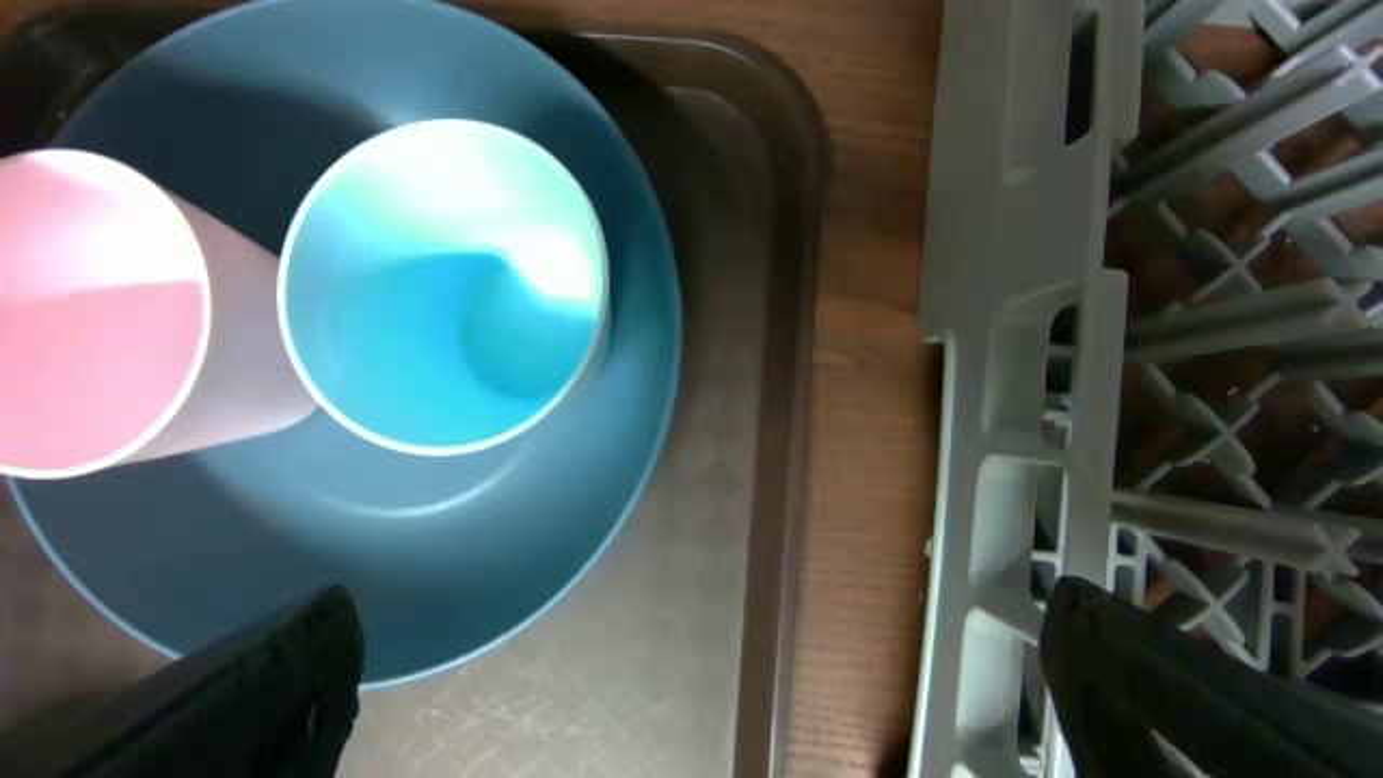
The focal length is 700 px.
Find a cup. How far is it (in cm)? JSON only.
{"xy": [145, 370], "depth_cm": 18.6}
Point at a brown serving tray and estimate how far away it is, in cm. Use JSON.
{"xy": [636, 688], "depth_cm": 23.6}
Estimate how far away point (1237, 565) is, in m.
0.218
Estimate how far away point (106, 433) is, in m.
0.171
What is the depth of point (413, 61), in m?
0.221
